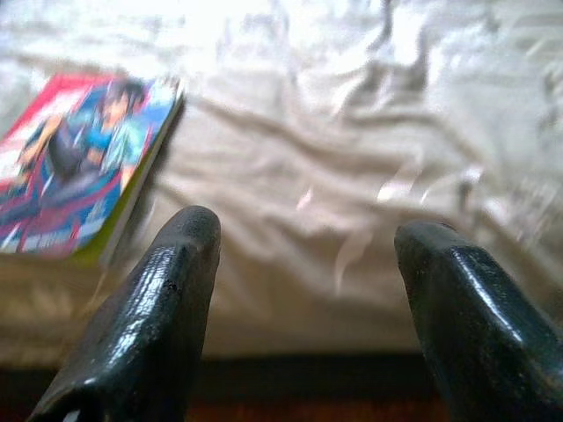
- Roughly how much farther back than the spot at pixel (62, 235) is the spot at pixel (208, 164)?
Options: 8.0 cm | 3.8 cm | 5.5 cm | 11.7 cm
- 5.5 cm
- What's the range from the camera to the book @ (75, 163)?
Options: 63.2 cm | 15.0 cm | 129.8 cm | 30.7 cm
- 30.7 cm
- Estimate the camera's range to the spot at pixel (463, 33).
Options: 65.5 cm | 44.4 cm | 30.1 cm
- 44.4 cm
